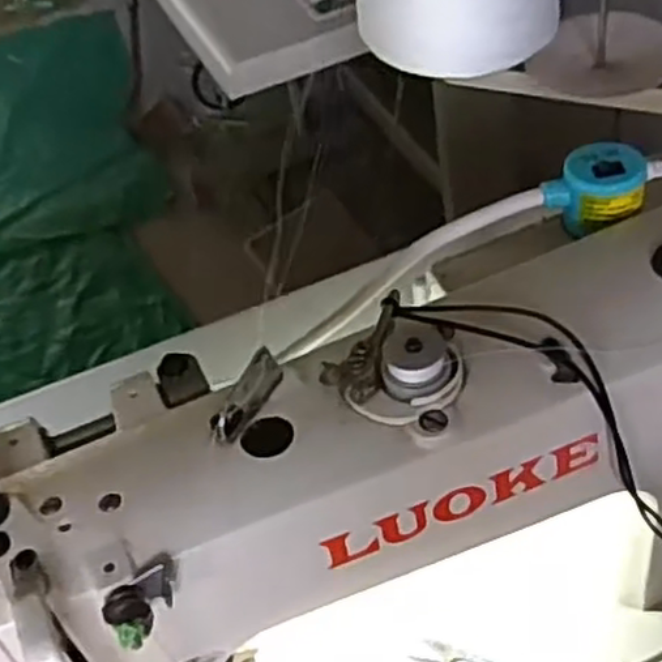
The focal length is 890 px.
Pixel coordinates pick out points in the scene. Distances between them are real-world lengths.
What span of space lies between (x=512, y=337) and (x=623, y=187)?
11.9 cm

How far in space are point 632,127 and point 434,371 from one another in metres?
1.012

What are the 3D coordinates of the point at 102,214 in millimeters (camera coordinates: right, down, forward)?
(-508, -246, 2228)

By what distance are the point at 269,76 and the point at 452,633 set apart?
0.736 m

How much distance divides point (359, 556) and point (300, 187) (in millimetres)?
1815

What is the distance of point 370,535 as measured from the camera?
0.359 meters

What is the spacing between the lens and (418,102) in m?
1.684

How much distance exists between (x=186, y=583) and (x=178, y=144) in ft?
6.905

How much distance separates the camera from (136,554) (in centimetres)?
33.5

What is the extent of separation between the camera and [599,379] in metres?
0.361

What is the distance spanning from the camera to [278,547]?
347mm

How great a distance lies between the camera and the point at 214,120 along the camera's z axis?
235.9 centimetres

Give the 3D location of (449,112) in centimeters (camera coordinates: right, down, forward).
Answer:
(18.4, -31.6, 140.1)

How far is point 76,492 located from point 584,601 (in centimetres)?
31.0

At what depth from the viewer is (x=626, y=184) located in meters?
0.441

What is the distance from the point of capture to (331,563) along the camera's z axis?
0.359 m

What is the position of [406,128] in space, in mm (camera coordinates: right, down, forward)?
(147, -355, 1710)

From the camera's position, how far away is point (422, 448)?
352mm
